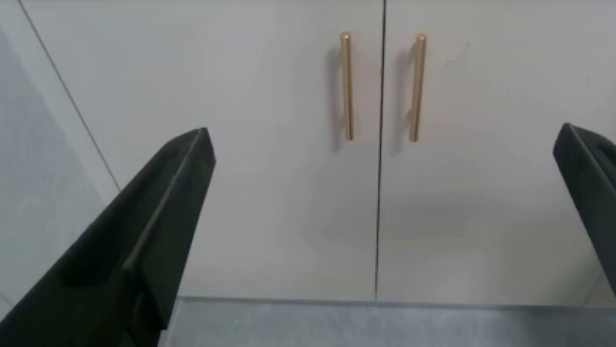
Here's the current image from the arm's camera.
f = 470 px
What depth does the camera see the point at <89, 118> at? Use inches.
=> 25.0in
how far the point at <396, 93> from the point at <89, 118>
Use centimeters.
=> 39.8cm
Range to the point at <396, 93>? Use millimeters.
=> 549mm
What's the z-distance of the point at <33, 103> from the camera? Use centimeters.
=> 60.9cm
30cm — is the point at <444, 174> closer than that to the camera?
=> nope
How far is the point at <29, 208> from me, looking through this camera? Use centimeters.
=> 61.3cm
